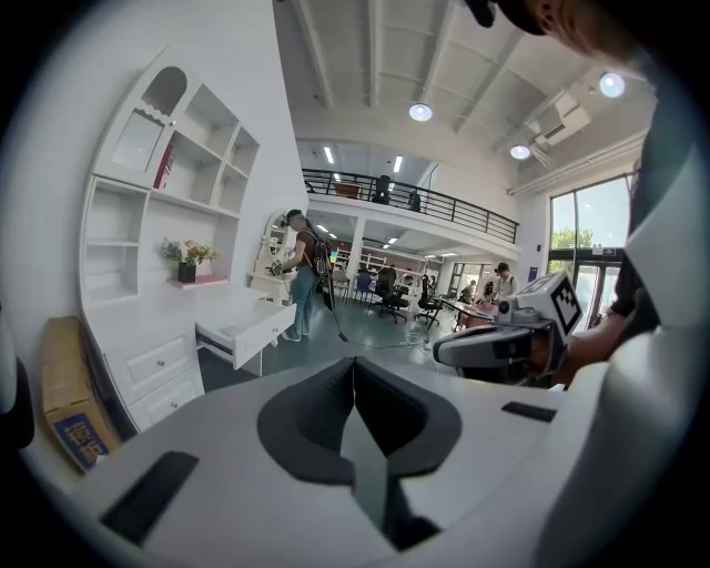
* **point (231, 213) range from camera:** 100.0 centimeters.
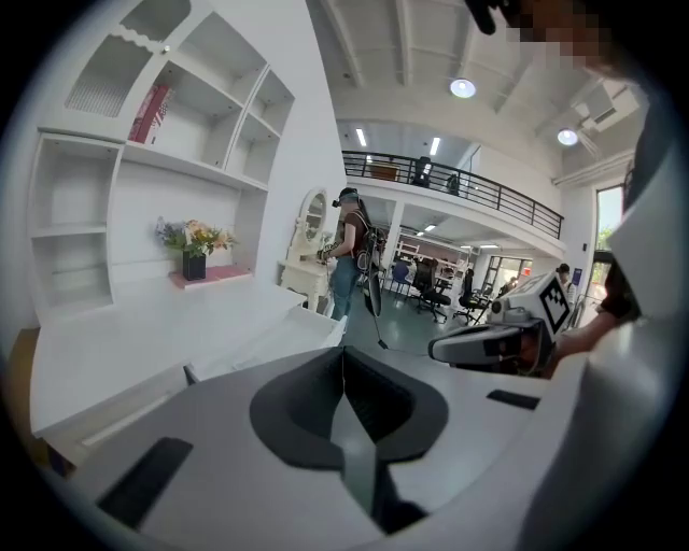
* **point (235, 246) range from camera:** 93.1 centimeters.
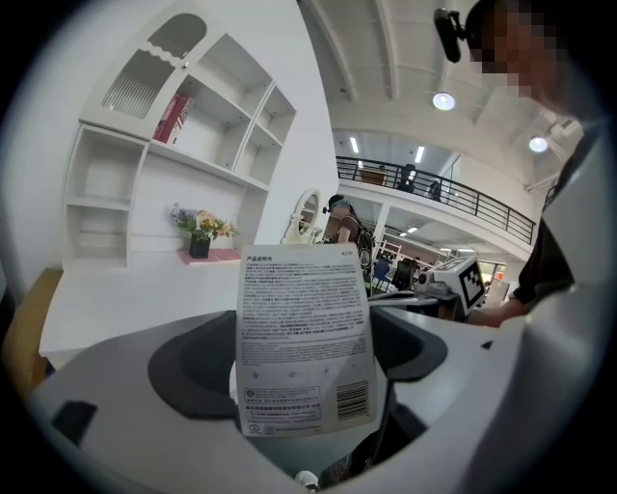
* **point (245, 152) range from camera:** 89.1 centimeters.
